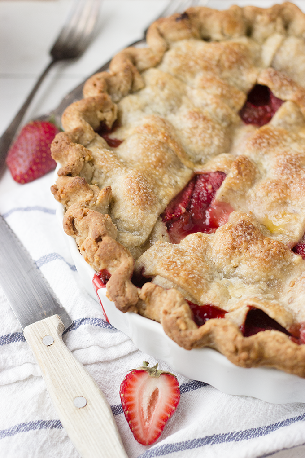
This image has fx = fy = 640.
Compute the norm of the vector from the spot at pixel (x=27, y=310) to the halved strawberry at (x=149, y=401). Use millimetres.
83 mm

Compute the norm of the vector from the spot at pixel (x=137, y=384) to the spot at pixel (x=241, y=393). Use millimetres.
53 mm

Distance from camera to the halved strawberry at (x=149, y=401): does it exceed 700 mm?
no

